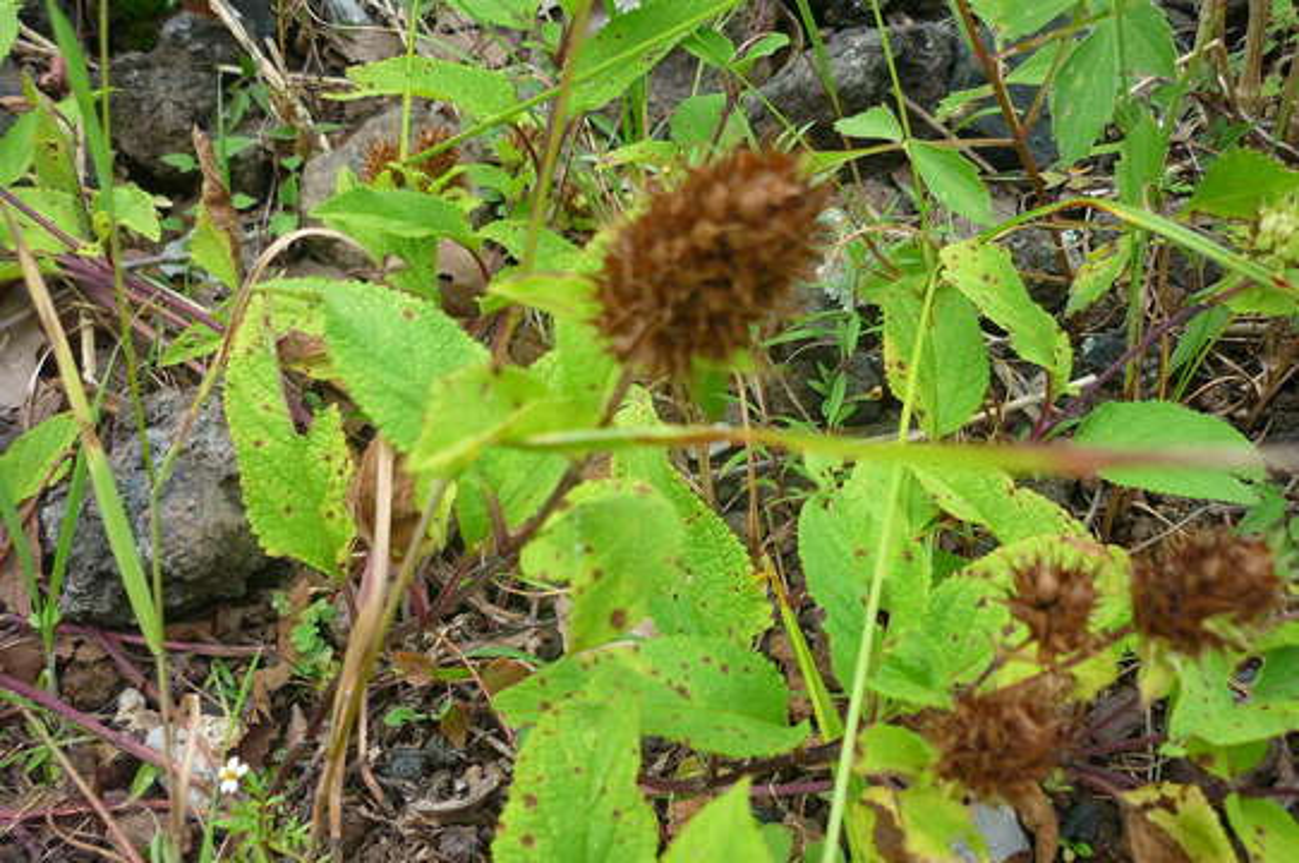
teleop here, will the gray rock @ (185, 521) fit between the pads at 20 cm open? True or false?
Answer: True.
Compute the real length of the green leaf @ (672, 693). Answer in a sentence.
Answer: The span of the green leaf @ (672, 693) along its longest direction is 6.8 cm.
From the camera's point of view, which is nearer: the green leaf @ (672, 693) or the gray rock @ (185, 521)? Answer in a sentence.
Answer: Depth-wise, of the green leaf @ (672, 693) and the gray rock @ (185, 521), the nearer is the green leaf.
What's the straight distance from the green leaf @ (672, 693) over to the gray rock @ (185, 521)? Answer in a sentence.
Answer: As the crow flies, the green leaf @ (672, 693) to the gray rock @ (185, 521) is 18.5 cm.
